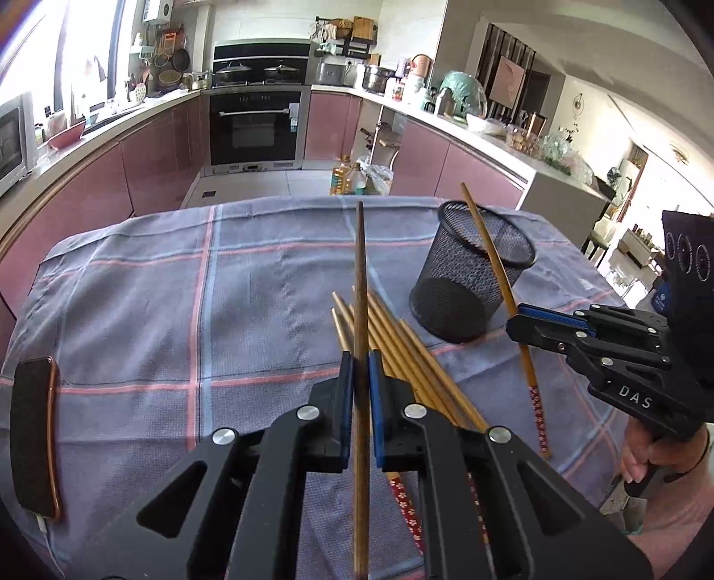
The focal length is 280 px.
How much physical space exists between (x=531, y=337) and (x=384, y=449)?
4.70 inches

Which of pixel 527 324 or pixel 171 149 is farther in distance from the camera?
pixel 171 149

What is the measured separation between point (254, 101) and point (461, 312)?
230.4 cm

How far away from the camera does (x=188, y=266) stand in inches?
9.49

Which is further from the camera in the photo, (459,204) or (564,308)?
(564,308)

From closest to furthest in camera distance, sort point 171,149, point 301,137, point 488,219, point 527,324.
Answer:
point 527,324 → point 488,219 → point 171,149 → point 301,137

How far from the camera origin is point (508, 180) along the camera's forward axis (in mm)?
689

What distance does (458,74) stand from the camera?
1.218 metres

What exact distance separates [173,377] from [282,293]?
0.393ft

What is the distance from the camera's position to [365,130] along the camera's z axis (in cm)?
177.4

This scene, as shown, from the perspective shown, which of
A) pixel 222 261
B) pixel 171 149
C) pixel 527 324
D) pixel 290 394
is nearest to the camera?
pixel 527 324

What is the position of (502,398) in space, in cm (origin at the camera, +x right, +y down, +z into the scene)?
(12.0, 9.2, 19.4)

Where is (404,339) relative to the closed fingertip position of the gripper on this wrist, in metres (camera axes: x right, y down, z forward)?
(0.038, 0.008, 0.093)

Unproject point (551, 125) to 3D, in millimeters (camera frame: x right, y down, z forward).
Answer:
(3114, -2650, 3029)

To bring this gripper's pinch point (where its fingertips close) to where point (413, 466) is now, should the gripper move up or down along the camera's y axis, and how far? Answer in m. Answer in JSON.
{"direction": "down", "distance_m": 0.017}

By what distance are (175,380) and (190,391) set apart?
16mm

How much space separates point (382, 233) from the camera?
0.337 metres

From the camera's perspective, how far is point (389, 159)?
1.584 m

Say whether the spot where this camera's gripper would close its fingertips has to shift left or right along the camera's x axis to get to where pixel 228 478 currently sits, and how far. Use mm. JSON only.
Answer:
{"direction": "left", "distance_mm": 33}

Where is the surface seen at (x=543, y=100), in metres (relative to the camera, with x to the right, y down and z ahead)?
(2.851, -2.912, 2.759)

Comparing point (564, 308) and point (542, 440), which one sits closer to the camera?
point (542, 440)

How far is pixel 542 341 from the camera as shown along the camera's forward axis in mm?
129

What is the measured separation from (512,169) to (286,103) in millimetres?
1916

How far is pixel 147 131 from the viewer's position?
0.804 metres

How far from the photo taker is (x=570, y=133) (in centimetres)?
301.0

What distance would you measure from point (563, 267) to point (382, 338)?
1.239 ft

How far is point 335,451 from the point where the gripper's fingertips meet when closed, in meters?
0.064
